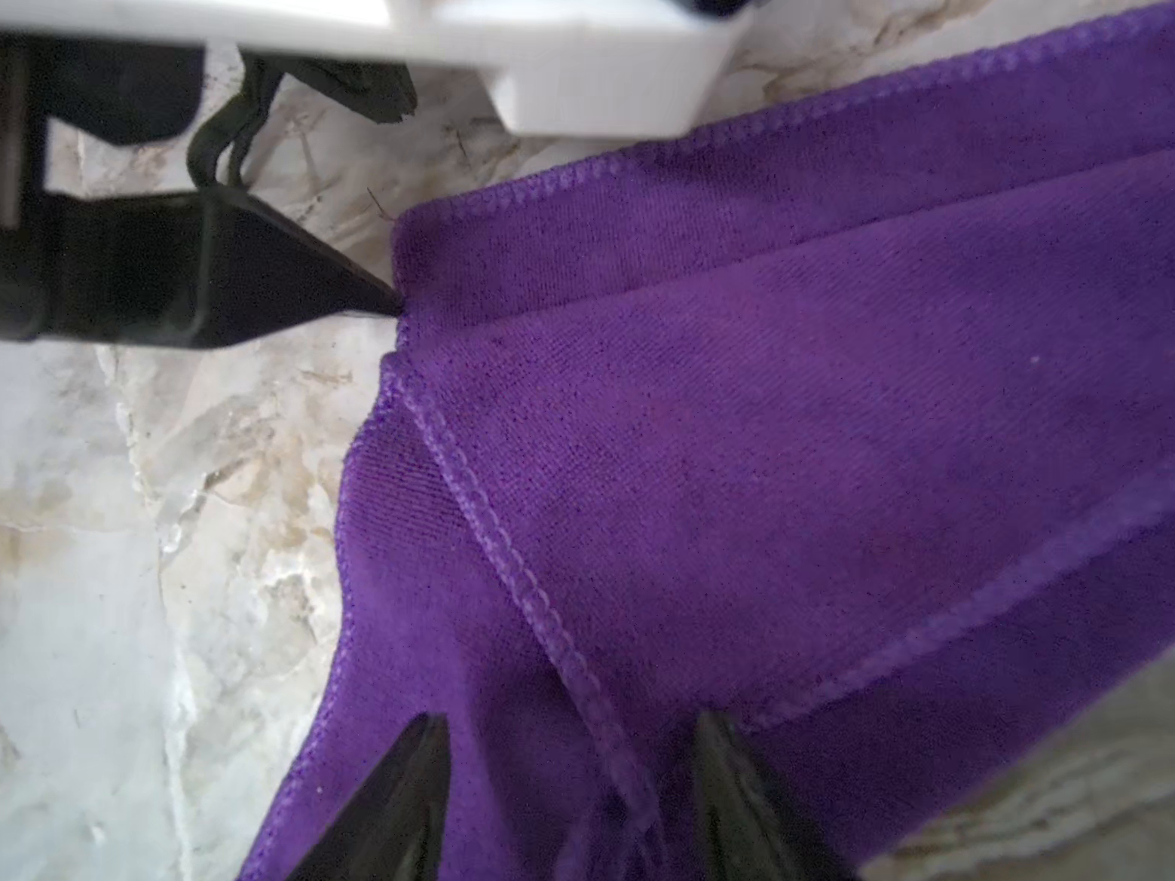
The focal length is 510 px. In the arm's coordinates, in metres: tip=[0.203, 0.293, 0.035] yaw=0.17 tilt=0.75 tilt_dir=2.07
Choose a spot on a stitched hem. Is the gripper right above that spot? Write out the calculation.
Stitched hem: at (526, 579)
Spot straight below the gripper: (582, 731)
Error right in the picture ≈ -0.013 m
Error up in the picture ≈ 0.027 m
Picture right, in the arm's axes = (cos(yaw), sin(yaw)) = (cos(0.17), sin(0.17)) = (0.986, 0.169)
Picture up, in the arm's axes = (-sin(yaw), cos(yaw)) = (-0.169, 0.986)
Move = error right × picture right + error up × picture up = -0.013 × (0.986, 0.169) + 0.027 × (-0.169, 0.986) = (-0.017, 0.024) m
Goal = tip + move = (0.203, 0.293) + (-0.017, 0.024) = (0.186, 0.317) m
Length of the move = √((-0.017)² + 0.024²) = 0.029 m
Lined up (within 0.02 m)? 0.029 ≥ 0.02, so no
